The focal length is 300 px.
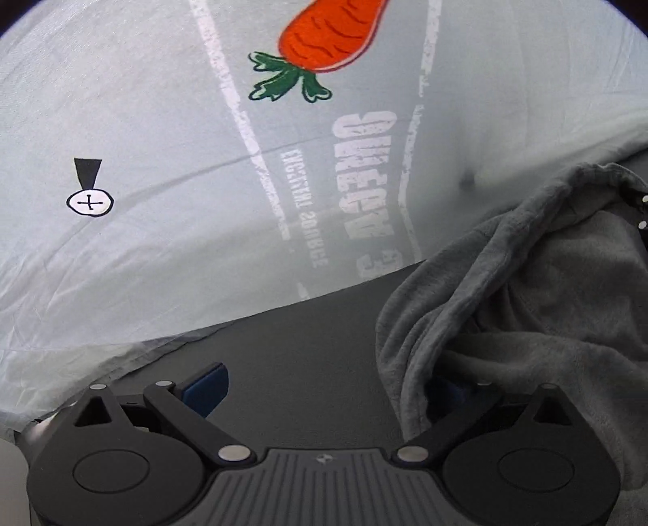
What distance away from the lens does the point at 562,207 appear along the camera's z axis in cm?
13.9

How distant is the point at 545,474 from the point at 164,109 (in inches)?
6.42

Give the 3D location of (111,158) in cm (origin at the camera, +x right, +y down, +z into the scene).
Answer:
(-9.3, -6.0, 9.9)

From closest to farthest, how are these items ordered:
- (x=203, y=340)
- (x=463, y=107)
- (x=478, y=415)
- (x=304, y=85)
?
(x=478, y=415)
(x=304, y=85)
(x=463, y=107)
(x=203, y=340)

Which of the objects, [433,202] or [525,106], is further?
[433,202]

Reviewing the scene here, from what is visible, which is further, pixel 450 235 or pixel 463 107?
pixel 450 235

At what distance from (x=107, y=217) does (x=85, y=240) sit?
1.00 inches

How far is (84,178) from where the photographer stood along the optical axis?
10.1 cm

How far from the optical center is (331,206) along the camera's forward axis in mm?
167

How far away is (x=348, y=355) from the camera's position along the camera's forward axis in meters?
0.182

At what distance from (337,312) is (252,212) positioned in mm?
86

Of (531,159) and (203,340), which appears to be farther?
(203,340)

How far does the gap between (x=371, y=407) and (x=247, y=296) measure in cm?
10.5

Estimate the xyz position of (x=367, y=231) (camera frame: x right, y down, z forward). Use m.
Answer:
(0.027, -0.039, 0.184)

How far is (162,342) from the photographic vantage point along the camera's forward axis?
233 mm

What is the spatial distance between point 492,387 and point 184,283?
176mm

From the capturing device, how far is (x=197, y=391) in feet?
0.343

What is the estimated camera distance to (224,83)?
0.088 metres

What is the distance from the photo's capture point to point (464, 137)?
0.139 metres

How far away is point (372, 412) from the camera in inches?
6.25

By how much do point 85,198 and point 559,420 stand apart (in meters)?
0.214

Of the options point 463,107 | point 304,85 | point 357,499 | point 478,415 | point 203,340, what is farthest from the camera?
point 203,340

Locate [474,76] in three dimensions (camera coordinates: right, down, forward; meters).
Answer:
(0.070, -0.101, 0.099)
